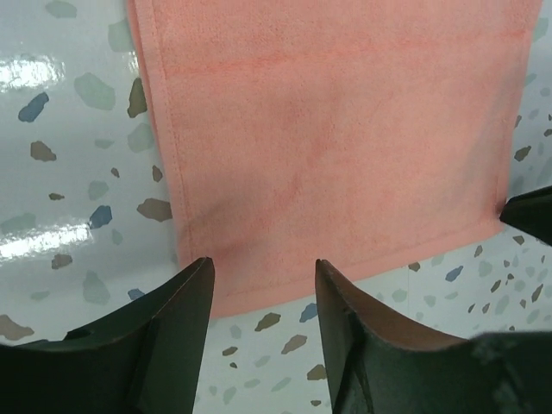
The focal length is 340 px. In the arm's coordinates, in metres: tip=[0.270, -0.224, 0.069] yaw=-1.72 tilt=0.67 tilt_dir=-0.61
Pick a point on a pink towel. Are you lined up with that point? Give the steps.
Pink towel: pixel (336, 131)
Spot straight below the gripper: (234, 228)
Offset right in the picture: about 0.065 m
Offset up in the picture: about 0.056 m
Picture right, in the arm's axes = (cos(yaw), sin(yaw)) = (cos(-1.72), sin(-1.72)) = (-0.149, -0.989)
Picture up, in the arm's axes = (-sin(yaw), cos(yaw)) = (0.989, -0.149)
Move = offset right * picture right + offset up * picture up = 0.065 * (-0.149, -0.989) + 0.056 * (0.989, -0.149) = (0.046, -0.073) m
New position = tip + move = (0.270, -0.224) + (0.046, -0.073) = (0.316, -0.297) m
Distance to move = sqrt(0.046^2 + (-0.073)^2) = 0.086 m
Lined up (within 0.02 m)? 0.086 >= 0.02, so no
